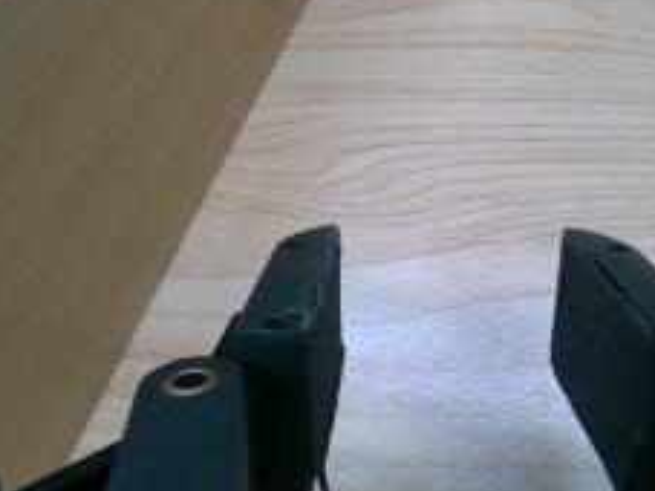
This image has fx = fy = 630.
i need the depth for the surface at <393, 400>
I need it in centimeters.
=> Approx. 13.2 centimeters.
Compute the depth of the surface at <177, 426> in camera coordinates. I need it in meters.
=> Approx. 0.065 meters.
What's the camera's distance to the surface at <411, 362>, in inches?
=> Approx. 5.4 inches.
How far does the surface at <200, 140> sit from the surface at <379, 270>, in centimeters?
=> Approx. 6.1 centimeters.
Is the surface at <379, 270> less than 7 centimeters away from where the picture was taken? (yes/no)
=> No.
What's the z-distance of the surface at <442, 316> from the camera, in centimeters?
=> Approx. 14.1 centimeters.
